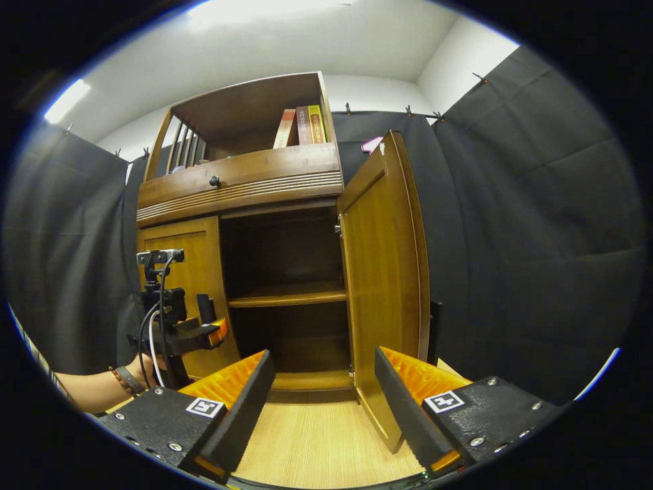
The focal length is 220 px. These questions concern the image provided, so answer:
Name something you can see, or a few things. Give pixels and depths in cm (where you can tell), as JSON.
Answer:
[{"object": "small dark knob", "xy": [213, 180], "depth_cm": 43.1}, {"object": "shoe cabinet", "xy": [245, 184], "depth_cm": 45.3}, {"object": "white ceiling", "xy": [287, 41]}, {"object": "pale wooden floor", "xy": [320, 442]}]

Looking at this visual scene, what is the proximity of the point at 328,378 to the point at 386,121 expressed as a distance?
54.15 inches

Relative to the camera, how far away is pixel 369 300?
0.985ft

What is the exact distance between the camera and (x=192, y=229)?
1.466ft

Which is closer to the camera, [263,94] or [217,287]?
[217,287]

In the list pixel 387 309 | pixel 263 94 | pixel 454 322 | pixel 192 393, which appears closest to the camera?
pixel 192 393

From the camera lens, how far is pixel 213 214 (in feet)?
1.494

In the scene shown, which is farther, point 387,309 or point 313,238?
point 313,238

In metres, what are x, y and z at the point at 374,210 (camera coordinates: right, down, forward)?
(0.056, -0.045, 0.246)

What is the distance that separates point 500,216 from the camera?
77.1cm

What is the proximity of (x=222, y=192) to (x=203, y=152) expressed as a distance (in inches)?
25.39

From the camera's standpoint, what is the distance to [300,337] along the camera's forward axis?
2.645 feet

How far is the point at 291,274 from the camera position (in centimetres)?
81.1

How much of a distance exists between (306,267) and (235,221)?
38.5cm

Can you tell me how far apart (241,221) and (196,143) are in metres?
0.655

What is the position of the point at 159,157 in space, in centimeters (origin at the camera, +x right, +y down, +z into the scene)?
(-55.4, -34.1, 51.0)

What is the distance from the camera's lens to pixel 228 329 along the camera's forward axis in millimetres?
440

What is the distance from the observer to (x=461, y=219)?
95.9cm
